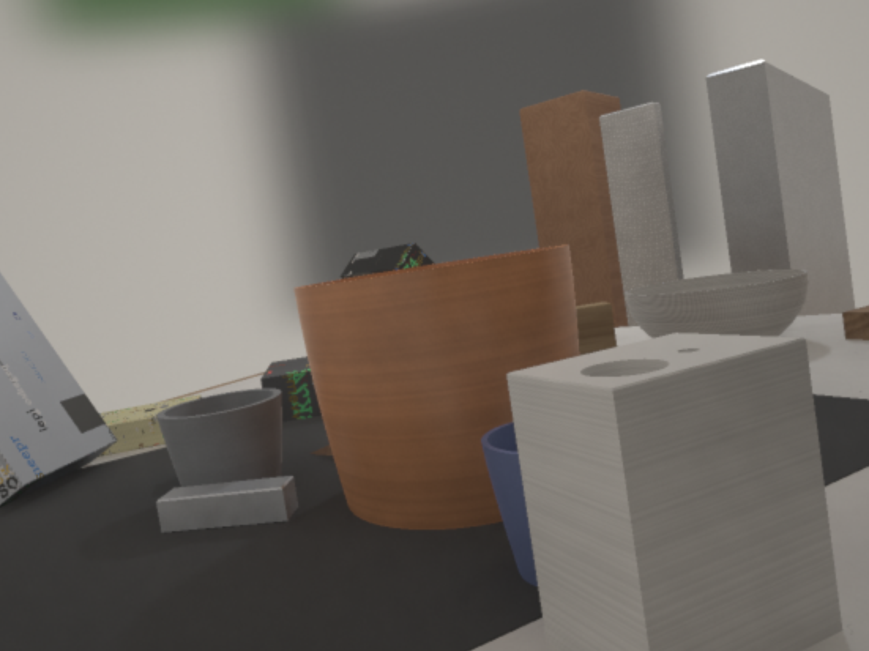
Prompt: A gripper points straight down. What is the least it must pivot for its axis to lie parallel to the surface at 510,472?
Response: ~5°

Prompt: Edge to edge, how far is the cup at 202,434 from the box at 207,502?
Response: ~10 millimetres

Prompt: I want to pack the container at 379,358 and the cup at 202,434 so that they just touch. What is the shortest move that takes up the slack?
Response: ~34 millimetres

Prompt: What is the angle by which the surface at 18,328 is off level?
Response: ~62°

